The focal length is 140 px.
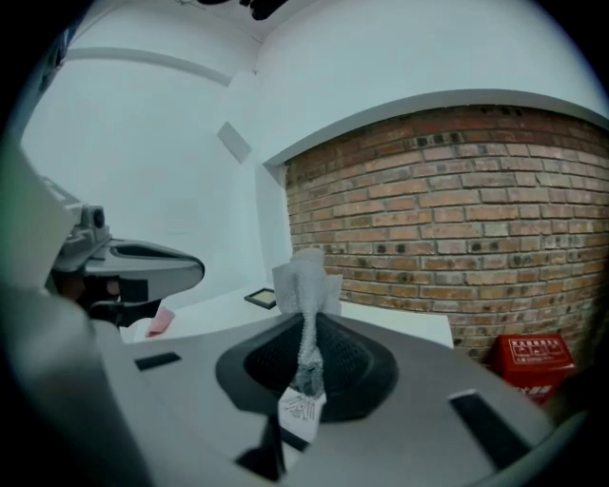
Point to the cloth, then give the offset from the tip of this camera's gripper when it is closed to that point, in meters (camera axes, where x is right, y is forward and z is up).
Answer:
(306, 281), offset (0.004, 0.005, 0.023)

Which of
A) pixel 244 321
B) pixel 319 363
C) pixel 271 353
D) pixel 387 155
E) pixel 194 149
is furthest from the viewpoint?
pixel 194 149

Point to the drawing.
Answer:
[300,409]

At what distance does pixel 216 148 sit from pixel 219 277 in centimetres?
71.2

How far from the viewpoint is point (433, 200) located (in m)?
0.417

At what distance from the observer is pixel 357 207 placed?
1.965 ft

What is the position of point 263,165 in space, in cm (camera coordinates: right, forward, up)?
(-26.6, 73.0, 43.5)

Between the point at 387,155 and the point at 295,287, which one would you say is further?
the point at 387,155

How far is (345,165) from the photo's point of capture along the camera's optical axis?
1.977 ft

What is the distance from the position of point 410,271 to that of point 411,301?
0.435 ft

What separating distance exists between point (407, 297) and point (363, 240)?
1.009 feet

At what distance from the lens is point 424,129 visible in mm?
379

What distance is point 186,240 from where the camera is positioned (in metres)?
0.541

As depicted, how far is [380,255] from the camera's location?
1.847 ft

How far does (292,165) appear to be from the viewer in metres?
0.789

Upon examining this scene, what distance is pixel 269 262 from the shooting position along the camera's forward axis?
75.5 centimetres

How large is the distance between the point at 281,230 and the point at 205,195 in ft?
1.487

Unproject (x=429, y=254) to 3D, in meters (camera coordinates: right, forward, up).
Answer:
(0.445, 0.445, -0.043)

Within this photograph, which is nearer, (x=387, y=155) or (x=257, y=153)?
(x=387, y=155)
